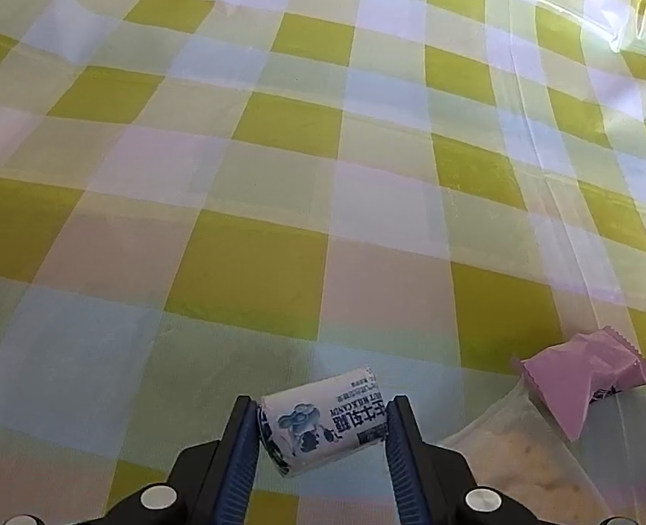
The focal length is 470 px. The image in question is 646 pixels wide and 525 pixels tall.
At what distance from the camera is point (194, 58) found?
282mm

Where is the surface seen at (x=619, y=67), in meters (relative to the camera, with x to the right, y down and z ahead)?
(0.302, -0.206, 0.381)

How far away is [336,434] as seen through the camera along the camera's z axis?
11.5 cm

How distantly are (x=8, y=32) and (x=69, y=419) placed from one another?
0.874 ft

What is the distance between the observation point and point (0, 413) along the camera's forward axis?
0.123m

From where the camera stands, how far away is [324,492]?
0.434 ft

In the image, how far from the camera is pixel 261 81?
280mm

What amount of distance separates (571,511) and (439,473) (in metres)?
0.081

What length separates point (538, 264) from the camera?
0.225m

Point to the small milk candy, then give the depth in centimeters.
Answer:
(323,429), 11.5 centimeters

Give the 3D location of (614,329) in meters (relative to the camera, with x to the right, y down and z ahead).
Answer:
(0.150, 0.032, 0.206)

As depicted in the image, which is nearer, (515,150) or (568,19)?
(515,150)

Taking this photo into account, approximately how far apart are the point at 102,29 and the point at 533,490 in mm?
361

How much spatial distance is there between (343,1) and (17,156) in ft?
0.908

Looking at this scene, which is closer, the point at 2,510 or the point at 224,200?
the point at 2,510

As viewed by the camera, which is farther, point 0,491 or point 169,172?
point 169,172

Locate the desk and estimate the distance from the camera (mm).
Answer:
(247,171), 222 mm

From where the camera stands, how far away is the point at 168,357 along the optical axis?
0.151m

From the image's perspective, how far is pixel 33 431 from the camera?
122 mm
